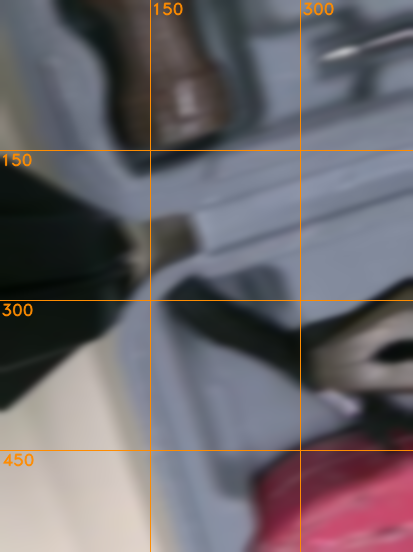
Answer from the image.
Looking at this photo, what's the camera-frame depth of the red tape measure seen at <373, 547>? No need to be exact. 4 inches
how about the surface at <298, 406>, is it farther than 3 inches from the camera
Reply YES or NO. YES
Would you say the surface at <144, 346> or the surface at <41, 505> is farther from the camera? the surface at <41, 505>
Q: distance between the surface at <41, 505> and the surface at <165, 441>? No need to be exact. 2 inches
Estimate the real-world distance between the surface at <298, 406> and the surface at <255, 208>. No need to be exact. 2 inches
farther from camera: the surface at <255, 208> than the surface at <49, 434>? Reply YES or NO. NO
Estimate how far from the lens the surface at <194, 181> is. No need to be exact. 3 inches
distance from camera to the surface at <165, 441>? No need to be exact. 4 inches
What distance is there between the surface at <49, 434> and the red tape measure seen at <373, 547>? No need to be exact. 3 inches
